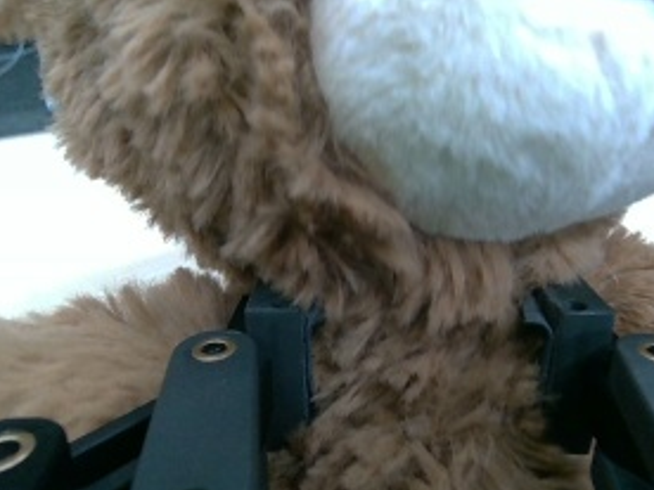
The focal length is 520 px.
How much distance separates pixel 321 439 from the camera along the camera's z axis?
0.265 ft

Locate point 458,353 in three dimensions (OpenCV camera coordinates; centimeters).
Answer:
(2.1, 1.8, 8.1)

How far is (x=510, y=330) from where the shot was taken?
82 mm

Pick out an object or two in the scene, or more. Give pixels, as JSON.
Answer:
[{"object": "white muzzle", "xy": [539, 91]}]

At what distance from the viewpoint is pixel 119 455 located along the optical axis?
0.067m

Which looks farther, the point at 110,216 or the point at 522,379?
the point at 110,216

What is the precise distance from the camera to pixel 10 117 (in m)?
1.515

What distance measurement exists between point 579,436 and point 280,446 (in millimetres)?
47

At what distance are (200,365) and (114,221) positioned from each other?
260mm

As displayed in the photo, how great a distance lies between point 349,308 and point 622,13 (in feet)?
0.180

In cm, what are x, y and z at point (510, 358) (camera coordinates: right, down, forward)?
(3.0, 1.8, 8.1)

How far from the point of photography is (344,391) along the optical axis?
3.22 inches

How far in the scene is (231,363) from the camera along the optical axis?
0.233ft

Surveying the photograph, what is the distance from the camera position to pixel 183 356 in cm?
7.3

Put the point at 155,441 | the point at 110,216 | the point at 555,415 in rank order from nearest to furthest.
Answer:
the point at 155,441 < the point at 555,415 < the point at 110,216

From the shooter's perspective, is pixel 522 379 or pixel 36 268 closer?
pixel 522 379

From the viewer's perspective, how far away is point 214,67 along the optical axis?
0.072 m

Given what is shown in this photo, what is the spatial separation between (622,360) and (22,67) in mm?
2029
